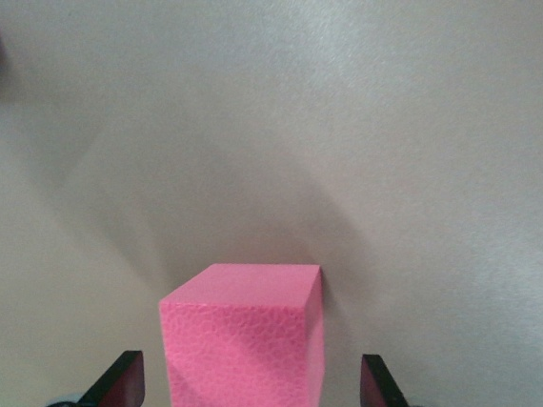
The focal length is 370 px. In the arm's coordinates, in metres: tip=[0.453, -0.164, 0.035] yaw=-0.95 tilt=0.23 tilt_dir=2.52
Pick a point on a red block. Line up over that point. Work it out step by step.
Red block: at (246, 354)
Going straight down, the gripper lands at: (253, 372)
Offset right in the picture ≈ 0.003 m
Offset up in the picture ≈ 0.018 m
Picture right, in the arm's axes = (cos(yaw), sin(yaw)) = (cos(-0.95), sin(-0.95)) = (0.582, -0.813)
Picture up, in the arm's axes = (-sin(yaw), cos(yaw)) = (0.813, 0.582)
Move = offset right × picture right + offset up × picture up = 0.003 × (0.582, -0.813) + 0.018 × (0.813, 0.582) = (0.016, 0.008) m
New position = tip + move = (0.453, -0.164) + (0.016, 0.008) = (0.469, -0.156) m
Length of the move = √(0.016² + 0.008²) = 0.018 m
Lined up before moving (within 0.02 m)? 0.018 < 0.02, so yes
